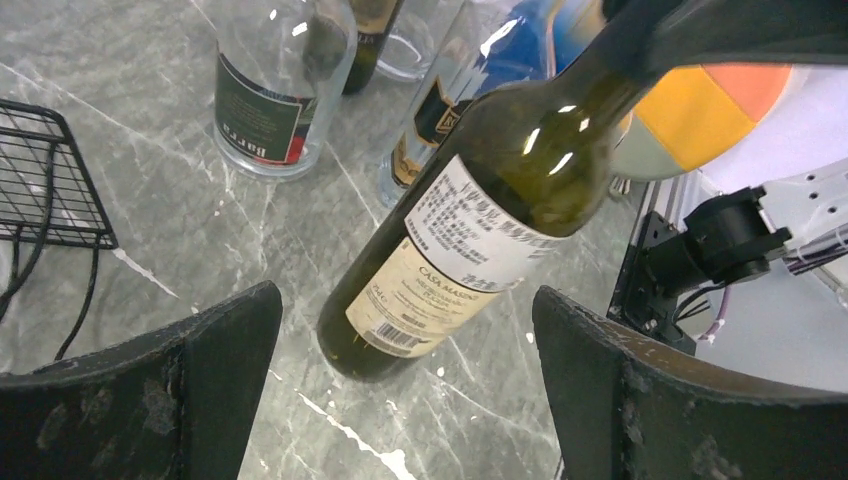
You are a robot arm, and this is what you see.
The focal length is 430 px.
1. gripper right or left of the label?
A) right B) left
A
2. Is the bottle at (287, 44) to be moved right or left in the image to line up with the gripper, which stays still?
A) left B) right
B
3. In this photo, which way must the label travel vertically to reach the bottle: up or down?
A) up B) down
A
